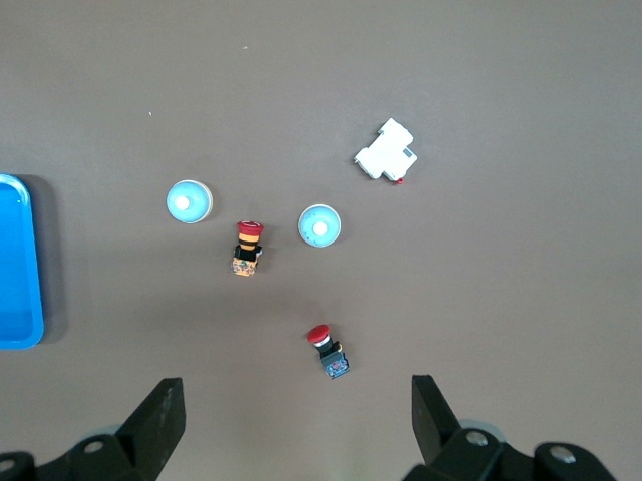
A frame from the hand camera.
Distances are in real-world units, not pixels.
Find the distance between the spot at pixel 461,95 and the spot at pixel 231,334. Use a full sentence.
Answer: The estimated distance from the spot at pixel 231,334 to the spot at pixel 461,95 is 0.504 m.
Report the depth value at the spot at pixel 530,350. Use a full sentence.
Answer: Looking through the camera, the spot at pixel 530,350 is about 0.624 m away.
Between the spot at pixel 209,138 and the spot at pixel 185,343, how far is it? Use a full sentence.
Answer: Measured point to point, the spot at pixel 185,343 and the spot at pixel 209,138 are 0.322 m apart.
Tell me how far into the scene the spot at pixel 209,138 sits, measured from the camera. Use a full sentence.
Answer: The estimated depth of the spot at pixel 209,138 from the camera is 0.571 m.
